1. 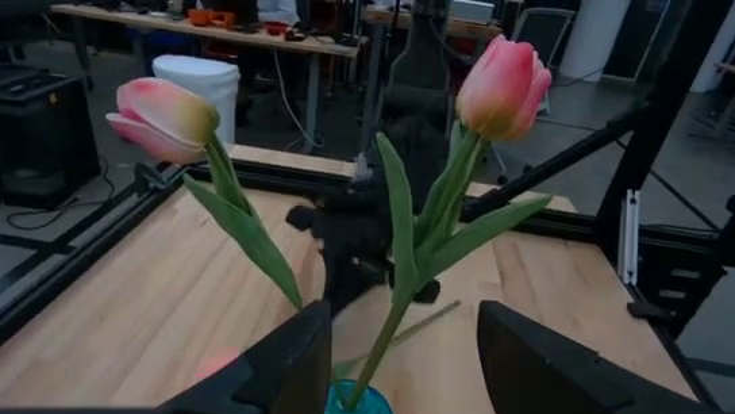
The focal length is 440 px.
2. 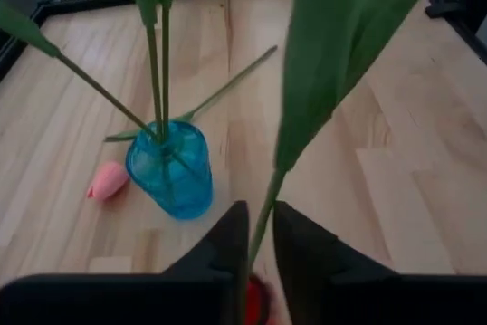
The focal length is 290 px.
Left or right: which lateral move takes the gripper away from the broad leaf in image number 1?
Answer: right
